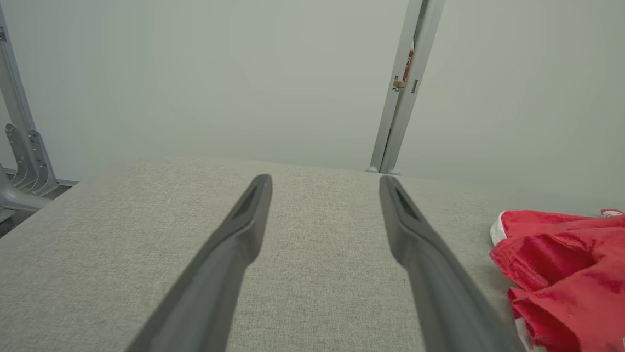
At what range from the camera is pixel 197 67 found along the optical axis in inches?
26.13

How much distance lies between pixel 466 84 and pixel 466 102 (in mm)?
48

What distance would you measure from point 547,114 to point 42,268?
103.9cm

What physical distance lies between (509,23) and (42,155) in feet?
4.34

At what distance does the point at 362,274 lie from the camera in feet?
0.86

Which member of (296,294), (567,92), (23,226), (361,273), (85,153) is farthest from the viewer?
(85,153)

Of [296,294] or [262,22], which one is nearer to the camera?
[296,294]

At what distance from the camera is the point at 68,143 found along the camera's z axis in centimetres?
76.5

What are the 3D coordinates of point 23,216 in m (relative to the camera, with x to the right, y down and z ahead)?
(-0.810, 0.114, 0.722)

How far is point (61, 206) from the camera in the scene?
0.32 meters

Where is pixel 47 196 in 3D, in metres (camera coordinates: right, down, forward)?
(-0.802, 0.061, 0.788)

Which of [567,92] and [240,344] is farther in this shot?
[567,92]

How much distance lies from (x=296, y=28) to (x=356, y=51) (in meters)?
0.15

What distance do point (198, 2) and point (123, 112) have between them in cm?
36.0

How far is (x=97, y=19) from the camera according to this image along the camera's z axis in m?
0.61

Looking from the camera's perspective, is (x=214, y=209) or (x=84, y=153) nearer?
(x=214, y=209)

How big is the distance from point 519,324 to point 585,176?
0.88 meters

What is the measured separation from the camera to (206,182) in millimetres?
380

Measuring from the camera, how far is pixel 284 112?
0.72 meters

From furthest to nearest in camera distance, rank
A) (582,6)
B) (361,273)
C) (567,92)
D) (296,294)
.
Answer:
(567,92), (582,6), (361,273), (296,294)

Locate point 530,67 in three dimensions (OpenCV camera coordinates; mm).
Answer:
(556, -276, 649)

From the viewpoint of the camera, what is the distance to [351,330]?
215mm

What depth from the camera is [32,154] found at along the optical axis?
77.1cm
